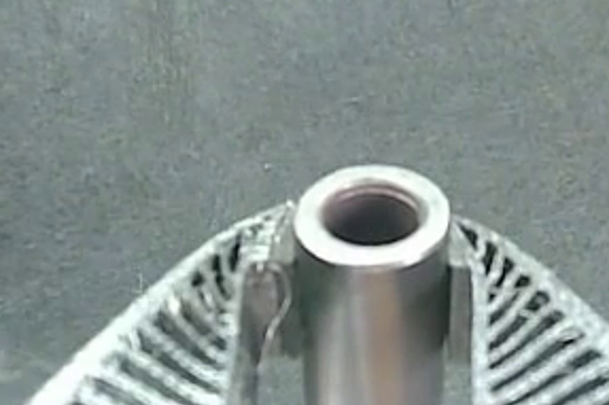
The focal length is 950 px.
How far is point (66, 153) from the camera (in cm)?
25.9
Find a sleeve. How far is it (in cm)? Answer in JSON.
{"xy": [372, 338], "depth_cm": 12.3}
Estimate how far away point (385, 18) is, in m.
0.306
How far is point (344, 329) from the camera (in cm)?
12.3
